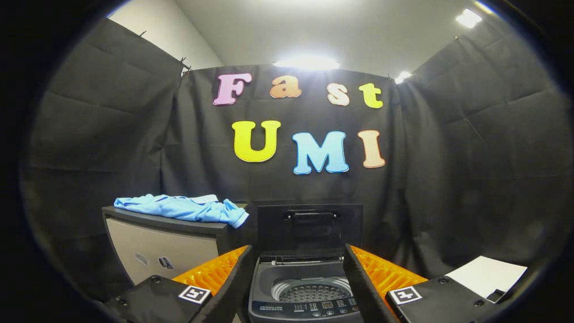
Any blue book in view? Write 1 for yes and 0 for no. 0
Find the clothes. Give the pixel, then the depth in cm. (182, 207), 36 cm
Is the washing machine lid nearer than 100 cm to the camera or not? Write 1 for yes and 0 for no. 1
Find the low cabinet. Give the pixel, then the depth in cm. (162, 247), 31 cm
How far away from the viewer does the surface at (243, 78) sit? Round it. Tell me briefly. Estimated at 129 cm.
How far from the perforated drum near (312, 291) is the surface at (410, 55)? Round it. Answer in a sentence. The distance is about 306 cm.
